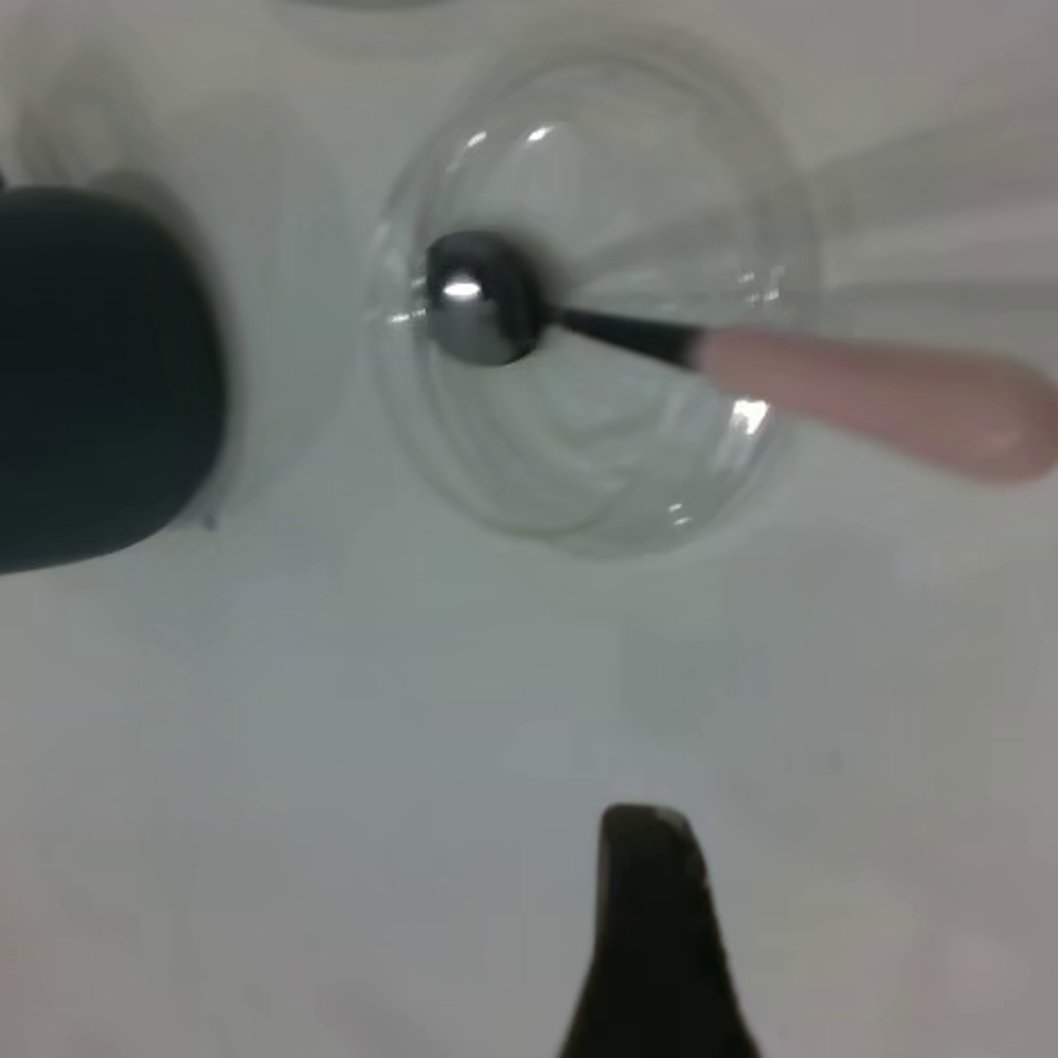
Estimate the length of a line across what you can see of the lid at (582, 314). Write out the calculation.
Real size ≈ 9.6 cm
Endpoints: (526, 535), (653, 42)
Apparent size = √((653 - 526)² + (535 - 42)²) = 509 px
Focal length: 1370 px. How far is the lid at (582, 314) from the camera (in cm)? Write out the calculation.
Distance from the camera = focal length · real size / apparent size = 1370 · 9.6 / 509 = 25.8 cm
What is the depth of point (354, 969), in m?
0.36
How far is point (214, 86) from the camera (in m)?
0.32
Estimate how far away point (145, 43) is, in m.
0.34
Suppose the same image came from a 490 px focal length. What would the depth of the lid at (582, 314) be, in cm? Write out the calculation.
Distance from the camera = focal length · real size / apparent size = 490 · 9.6 / 509 = 9.2 cm
